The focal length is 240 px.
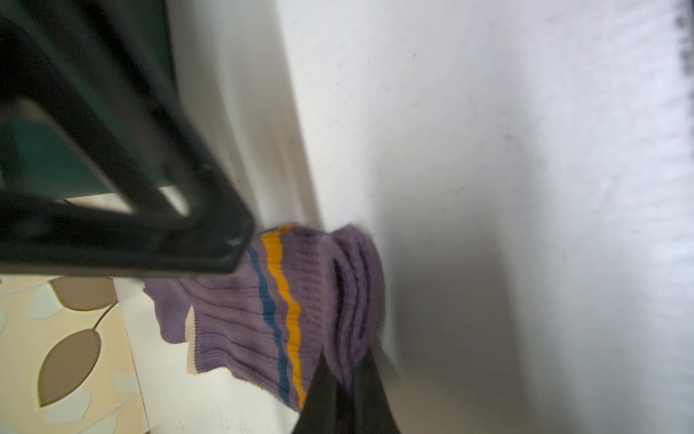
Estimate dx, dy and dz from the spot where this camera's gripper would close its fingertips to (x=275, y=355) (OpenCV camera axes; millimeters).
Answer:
(-37, 18, 34)

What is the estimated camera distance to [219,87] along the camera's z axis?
13.6 centimetres

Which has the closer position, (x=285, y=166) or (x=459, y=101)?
(x=459, y=101)

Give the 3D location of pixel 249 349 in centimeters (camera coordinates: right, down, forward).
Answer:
(-6.0, 7.5, 14.7)

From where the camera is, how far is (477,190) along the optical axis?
0.067m

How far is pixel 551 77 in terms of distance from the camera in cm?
5.4

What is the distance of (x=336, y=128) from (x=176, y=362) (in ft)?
1.123

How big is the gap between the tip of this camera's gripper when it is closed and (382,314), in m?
0.021

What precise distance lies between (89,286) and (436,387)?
0.677 meters

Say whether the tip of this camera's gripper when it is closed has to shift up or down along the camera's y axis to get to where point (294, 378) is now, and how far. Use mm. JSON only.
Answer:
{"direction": "down", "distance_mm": 22}

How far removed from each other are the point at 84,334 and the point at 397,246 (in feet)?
2.238

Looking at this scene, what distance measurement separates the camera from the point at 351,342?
8.2 cm

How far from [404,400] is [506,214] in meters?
0.077

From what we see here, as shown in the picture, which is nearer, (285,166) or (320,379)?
(320,379)

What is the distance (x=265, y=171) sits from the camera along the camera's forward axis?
123mm

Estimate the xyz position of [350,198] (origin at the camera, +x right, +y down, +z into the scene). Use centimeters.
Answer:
(0.1, -0.7, 9.3)

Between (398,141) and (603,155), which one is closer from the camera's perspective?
(603,155)

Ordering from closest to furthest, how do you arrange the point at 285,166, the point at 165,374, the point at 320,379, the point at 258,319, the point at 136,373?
the point at 320,379, the point at 285,166, the point at 258,319, the point at 165,374, the point at 136,373

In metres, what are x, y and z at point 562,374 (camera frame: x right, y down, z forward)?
(0.056, 0.038, 0.063)

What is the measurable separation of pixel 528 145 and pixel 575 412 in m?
0.065

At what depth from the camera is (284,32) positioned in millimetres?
98

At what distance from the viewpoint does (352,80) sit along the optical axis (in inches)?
3.26

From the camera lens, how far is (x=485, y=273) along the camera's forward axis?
0.070m

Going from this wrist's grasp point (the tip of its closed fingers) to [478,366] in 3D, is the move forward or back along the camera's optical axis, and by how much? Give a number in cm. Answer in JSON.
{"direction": "back", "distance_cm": 1.9}

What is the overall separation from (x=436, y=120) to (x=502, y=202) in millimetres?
28

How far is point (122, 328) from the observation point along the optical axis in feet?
1.671

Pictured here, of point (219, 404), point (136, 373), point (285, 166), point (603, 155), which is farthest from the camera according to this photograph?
point (136, 373)
